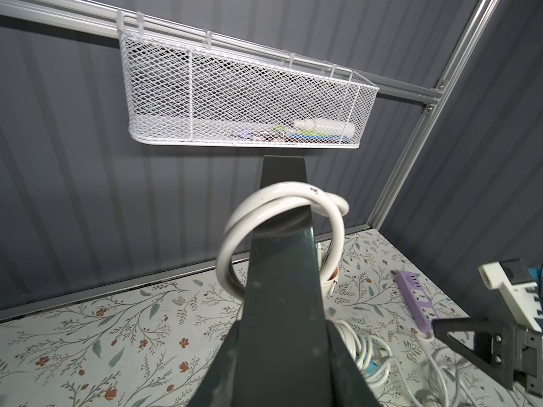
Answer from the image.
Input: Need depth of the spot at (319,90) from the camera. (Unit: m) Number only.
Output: 0.37
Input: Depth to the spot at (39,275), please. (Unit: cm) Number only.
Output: 45
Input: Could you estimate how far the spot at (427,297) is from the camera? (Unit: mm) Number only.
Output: 593
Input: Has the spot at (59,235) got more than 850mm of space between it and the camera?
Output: no
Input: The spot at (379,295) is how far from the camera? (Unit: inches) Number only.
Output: 24
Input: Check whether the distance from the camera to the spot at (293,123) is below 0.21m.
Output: no
